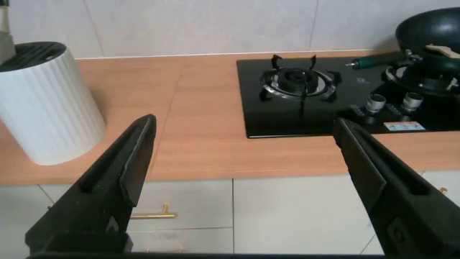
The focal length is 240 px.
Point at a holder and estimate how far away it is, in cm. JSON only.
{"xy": [49, 101], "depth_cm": 39.5}
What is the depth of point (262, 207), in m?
0.519
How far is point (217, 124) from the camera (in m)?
0.547
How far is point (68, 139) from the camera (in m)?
0.443
